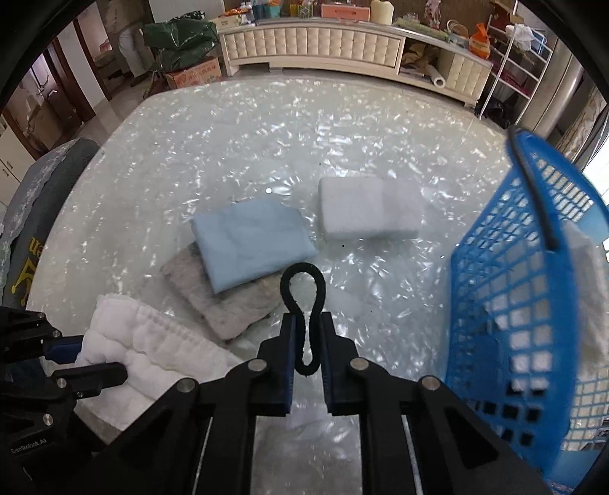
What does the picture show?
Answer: A black gripper is held over a table with a shiny plastic-like covering, where several folded cloths lie near a plastic basket in a cluttered room.
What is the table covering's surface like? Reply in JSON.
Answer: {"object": "table covering", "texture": "crinkled", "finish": "shiny"}
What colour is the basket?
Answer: The basket is blue.
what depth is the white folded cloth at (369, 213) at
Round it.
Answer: Looks like 0.17 meters.
